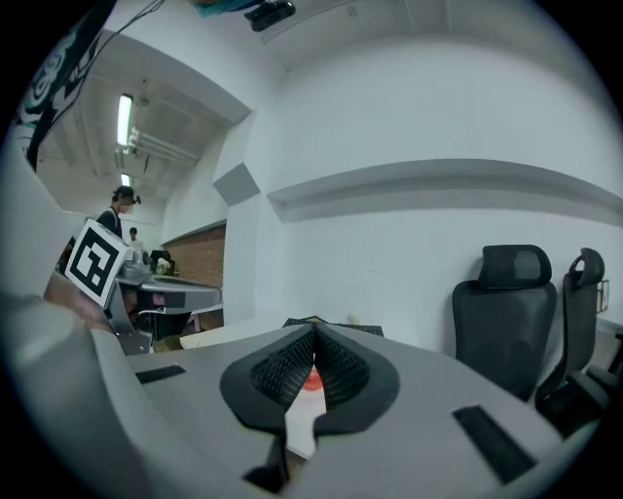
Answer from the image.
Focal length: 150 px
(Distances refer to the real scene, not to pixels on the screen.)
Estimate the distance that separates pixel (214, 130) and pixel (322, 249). 3.280 m
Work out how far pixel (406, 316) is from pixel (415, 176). 0.662 m
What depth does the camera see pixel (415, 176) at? 0.584 m
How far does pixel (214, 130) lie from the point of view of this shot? 2.058 m
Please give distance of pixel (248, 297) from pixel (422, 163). 1.130 m
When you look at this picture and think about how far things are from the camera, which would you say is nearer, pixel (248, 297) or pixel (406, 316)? pixel (406, 316)
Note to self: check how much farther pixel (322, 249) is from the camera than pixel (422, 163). 0.351 m
